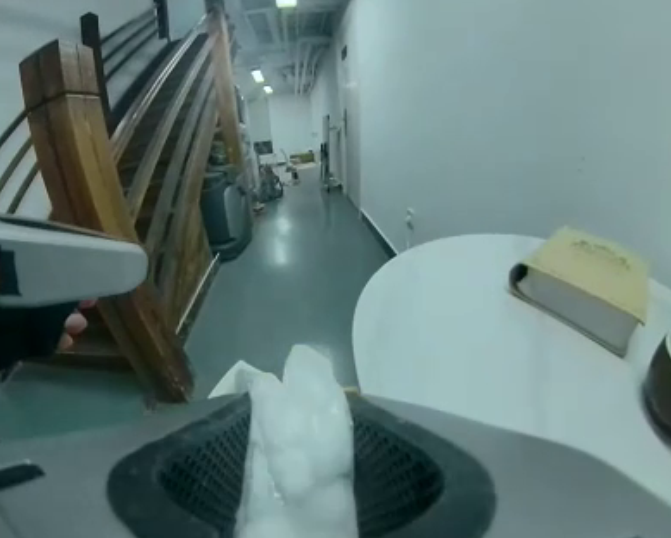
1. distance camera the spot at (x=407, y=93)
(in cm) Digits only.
130.9
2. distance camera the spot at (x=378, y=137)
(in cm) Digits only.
192.7
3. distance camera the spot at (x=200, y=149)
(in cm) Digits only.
163.5
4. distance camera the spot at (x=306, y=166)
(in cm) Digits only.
433.1
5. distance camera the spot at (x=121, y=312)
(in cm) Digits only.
65.6
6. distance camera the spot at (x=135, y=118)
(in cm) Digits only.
72.6
